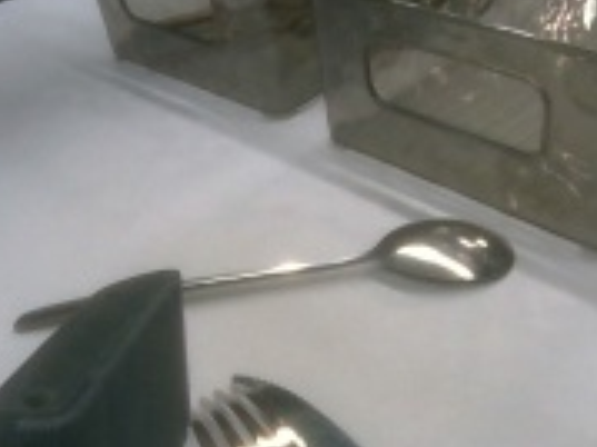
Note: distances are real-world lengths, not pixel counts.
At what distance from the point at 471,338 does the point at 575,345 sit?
0.034 m

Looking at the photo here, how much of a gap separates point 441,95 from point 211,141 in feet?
0.384

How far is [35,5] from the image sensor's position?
0.542 meters

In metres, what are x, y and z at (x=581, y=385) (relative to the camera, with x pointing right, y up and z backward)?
(0.089, -0.051, -0.217)

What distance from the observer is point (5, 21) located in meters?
0.521

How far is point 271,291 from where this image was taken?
0.272 m

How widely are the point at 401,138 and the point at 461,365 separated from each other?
11.3cm

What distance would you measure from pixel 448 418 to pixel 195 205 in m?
0.155

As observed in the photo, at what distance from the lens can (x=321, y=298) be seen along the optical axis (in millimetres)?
264

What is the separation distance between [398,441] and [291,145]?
17.7 cm

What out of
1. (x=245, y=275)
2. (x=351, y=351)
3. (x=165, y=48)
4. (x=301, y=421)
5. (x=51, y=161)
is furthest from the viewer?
(x=165, y=48)

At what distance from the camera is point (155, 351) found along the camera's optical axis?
0.085 metres

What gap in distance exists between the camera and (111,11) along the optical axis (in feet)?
1.422

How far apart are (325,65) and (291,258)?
0.092 m

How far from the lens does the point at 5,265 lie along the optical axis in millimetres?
304

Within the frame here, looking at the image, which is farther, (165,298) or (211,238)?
(211,238)

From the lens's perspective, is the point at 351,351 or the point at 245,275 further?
the point at 245,275

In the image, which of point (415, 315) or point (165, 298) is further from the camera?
point (415, 315)

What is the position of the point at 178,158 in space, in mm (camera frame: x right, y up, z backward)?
(-56, 31, -354)

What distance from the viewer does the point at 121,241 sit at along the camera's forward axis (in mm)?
307

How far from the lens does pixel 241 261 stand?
287 millimetres

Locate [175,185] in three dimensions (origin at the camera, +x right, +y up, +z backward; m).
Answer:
(-0.055, 0.017, -0.337)

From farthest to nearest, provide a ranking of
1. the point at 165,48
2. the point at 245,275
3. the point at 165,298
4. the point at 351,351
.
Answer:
the point at 165,48, the point at 245,275, the point at 351,351, the point at 165,298
